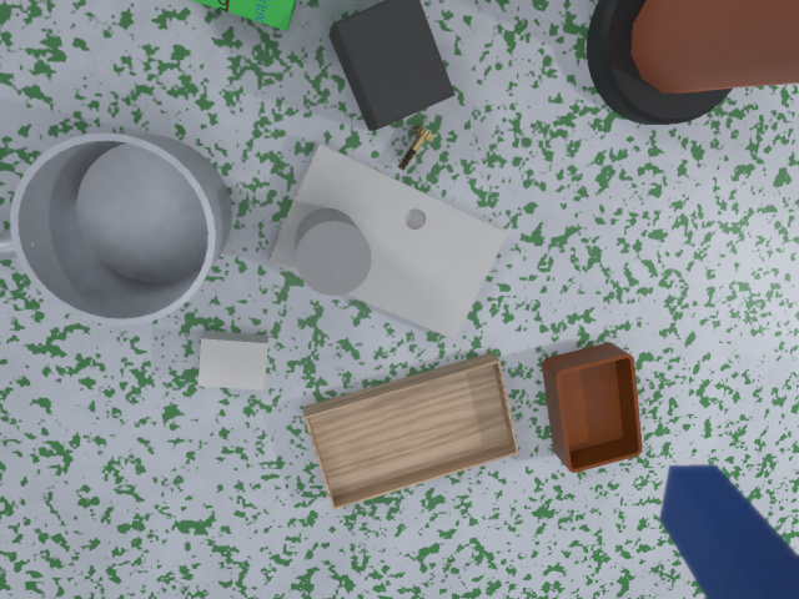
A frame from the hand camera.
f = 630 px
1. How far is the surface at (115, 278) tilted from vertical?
1°
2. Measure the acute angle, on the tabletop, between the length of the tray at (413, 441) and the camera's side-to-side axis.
14°
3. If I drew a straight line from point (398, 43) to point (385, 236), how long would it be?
102 mm
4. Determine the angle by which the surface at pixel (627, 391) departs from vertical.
1°
